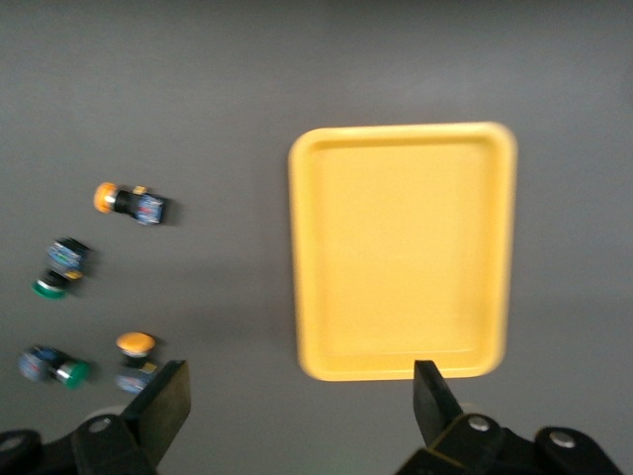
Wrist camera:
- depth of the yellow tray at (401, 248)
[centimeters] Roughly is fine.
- About 51 cm
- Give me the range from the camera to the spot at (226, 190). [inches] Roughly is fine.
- About 20 in
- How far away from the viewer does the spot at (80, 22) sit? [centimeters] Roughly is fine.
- About 46 cm
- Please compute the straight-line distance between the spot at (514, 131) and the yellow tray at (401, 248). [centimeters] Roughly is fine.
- About 20 cm
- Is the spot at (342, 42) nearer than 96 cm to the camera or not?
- Yep
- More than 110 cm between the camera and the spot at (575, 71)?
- Nope
